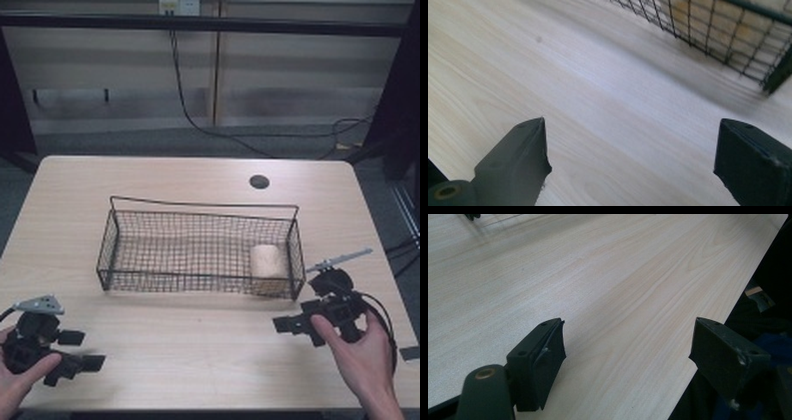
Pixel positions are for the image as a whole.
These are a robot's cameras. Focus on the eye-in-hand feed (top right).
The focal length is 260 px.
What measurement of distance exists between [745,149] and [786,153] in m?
0.012

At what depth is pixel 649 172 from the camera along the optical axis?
0.577 feet

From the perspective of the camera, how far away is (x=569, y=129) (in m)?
0.203

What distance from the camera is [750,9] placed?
0.344 ft

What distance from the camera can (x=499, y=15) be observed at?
10.15 inches

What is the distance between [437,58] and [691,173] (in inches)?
10.83

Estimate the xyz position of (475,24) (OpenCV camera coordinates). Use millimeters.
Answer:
(-137, -80, 266)

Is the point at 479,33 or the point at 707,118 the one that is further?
the point at 479,33

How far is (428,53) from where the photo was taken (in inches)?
10.94

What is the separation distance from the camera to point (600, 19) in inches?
8.64

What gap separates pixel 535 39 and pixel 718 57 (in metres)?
0.156

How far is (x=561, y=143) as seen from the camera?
0.202 meters

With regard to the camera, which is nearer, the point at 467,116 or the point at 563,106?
the point at 563,106

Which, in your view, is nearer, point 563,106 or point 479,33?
point 563,106

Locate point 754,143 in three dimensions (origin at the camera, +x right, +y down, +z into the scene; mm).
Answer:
(45, 13, 78)

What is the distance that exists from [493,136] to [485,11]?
133 millimetres

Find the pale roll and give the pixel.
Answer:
(712, 12)

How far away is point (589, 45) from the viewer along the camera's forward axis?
0.217 m
